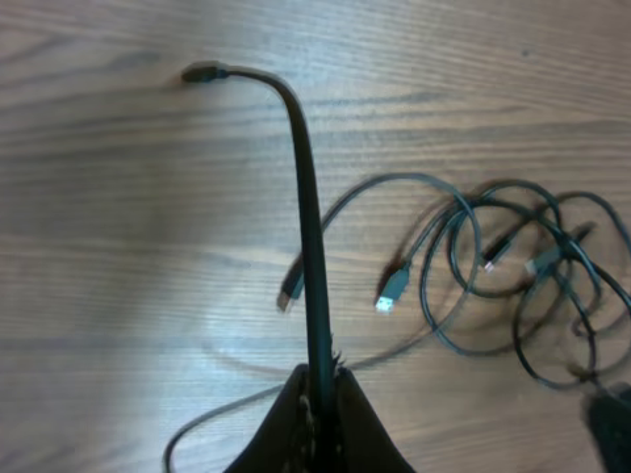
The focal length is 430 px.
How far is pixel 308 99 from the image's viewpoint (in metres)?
0.280

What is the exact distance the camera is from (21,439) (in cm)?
31.3

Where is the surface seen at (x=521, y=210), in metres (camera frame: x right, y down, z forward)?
(0.165, -0.021, 0.336)

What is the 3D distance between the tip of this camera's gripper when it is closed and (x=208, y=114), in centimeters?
21.9

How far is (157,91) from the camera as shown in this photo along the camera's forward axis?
26.1 cm

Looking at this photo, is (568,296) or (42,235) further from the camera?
(568,296)

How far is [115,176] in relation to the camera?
0.271m

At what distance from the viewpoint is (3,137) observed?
0.252 metres

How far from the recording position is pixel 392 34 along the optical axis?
0.278 meters

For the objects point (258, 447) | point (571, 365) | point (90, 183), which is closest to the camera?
point (258, 447)

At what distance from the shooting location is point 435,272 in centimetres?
34.0

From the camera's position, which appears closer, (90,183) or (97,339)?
(90,183)

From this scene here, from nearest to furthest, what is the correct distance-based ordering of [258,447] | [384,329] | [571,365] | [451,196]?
1. [258,447]
2. [451,196]
3. [384,329]
4. [571,365]

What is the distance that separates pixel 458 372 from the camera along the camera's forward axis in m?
0.376

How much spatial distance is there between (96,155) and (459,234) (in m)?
0.262

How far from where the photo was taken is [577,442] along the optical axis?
0.439m

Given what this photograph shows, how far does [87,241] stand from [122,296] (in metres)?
0.044

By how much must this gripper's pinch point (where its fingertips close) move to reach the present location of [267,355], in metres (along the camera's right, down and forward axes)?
(-0.039, 0.058, 0.236)

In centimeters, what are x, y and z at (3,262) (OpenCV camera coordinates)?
(-19.7, 1.6, 27.3)

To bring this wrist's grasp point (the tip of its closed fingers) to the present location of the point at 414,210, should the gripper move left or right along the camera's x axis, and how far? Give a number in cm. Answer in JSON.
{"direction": "right", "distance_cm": 7.3}

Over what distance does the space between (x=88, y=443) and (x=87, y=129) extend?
0.762 feet

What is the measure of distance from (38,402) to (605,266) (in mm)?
471

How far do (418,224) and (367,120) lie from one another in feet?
0.290

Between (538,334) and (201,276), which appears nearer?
(201,276)

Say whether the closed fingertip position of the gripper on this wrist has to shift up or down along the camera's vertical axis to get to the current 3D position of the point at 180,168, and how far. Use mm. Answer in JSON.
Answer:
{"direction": "up", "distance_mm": 77}

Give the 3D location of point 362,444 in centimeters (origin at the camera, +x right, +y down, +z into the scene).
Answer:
(0.7, 3.0, 6.0)

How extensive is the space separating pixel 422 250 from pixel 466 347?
4.17 inches
